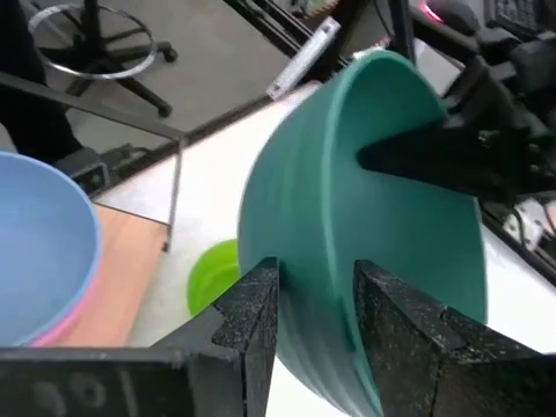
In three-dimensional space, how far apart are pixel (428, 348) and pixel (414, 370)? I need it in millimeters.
8 millimetres
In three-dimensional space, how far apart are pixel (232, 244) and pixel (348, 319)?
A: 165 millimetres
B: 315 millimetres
B
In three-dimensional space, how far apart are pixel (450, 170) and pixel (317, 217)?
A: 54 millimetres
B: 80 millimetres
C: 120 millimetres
C
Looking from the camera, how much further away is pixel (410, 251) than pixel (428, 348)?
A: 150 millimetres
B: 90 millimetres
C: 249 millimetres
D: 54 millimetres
A
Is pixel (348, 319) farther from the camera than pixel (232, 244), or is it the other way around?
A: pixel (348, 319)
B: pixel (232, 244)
B
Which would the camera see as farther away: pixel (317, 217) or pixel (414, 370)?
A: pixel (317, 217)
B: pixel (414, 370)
A
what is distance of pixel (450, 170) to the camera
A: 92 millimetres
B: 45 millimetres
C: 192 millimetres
C
